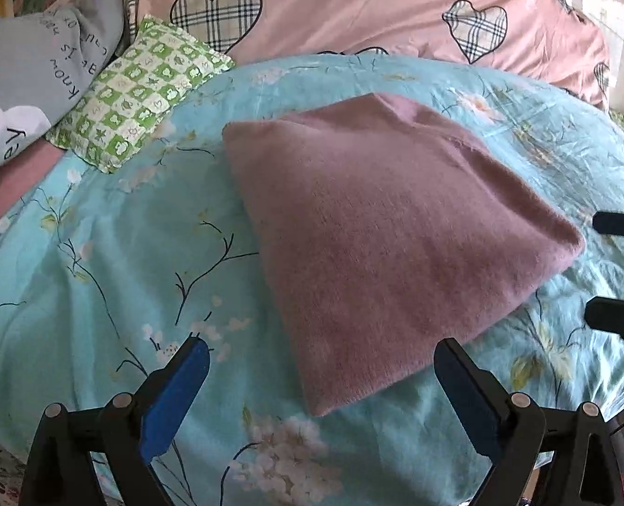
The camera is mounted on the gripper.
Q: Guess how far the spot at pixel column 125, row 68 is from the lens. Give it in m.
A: Roughly 0.411 m
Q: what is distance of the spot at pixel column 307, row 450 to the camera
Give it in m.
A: Roughly 0.141 m
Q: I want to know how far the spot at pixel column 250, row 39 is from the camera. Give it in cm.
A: Roughly 53.1 cm
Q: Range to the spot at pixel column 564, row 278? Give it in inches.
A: Roughly 7.1 in
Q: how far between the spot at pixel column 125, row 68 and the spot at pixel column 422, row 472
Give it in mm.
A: Roughly 762 mm
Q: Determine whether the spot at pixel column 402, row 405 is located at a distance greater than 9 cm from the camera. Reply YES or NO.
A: YES
